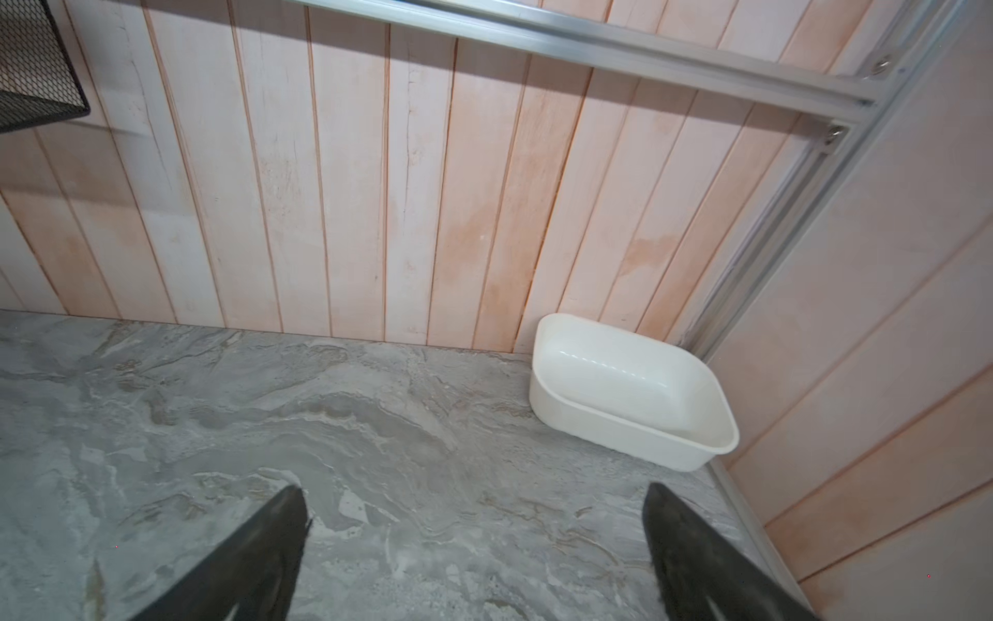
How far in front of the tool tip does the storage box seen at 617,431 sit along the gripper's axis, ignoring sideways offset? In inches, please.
9.7
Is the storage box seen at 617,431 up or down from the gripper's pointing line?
down
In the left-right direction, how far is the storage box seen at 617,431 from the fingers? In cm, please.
right: 16.6
